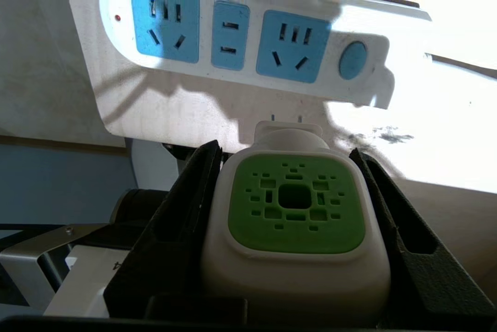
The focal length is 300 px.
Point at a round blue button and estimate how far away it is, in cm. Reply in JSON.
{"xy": [353, 56], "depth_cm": 18.9}
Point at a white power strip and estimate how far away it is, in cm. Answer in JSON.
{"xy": [386, 26], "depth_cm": 17.8}
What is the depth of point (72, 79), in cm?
106.8
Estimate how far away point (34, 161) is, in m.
1.21
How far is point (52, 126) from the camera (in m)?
1.21
